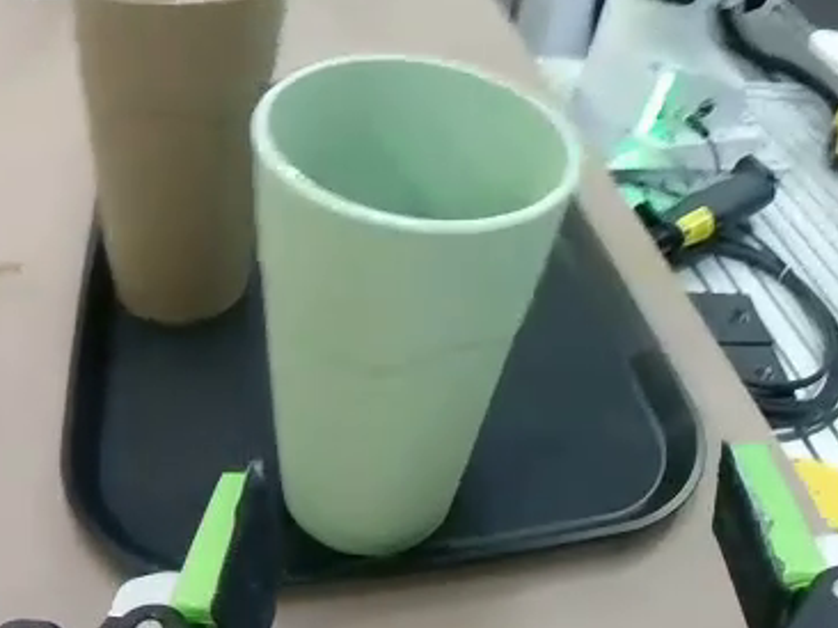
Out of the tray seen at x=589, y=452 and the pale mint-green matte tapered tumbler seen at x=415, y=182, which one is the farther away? tray
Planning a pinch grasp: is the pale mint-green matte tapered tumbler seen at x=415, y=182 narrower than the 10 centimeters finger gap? yes
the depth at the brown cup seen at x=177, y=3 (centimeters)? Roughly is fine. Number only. 25
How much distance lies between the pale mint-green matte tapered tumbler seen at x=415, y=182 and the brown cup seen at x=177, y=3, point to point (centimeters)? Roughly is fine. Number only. 10
